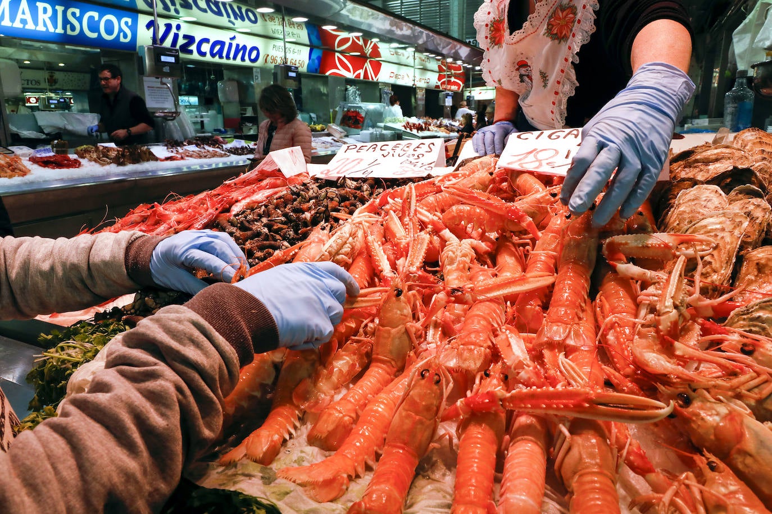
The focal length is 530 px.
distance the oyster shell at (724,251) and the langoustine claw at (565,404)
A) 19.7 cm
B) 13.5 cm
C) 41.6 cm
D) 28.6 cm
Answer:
D
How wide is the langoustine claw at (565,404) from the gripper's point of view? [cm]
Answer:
1.9 cm
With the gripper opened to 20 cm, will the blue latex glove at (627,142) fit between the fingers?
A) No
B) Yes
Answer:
B
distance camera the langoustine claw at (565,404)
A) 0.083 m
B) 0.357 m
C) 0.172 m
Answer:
B
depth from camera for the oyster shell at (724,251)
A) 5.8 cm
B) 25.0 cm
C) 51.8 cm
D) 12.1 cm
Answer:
C
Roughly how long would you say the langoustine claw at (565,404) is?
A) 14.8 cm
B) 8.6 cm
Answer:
A
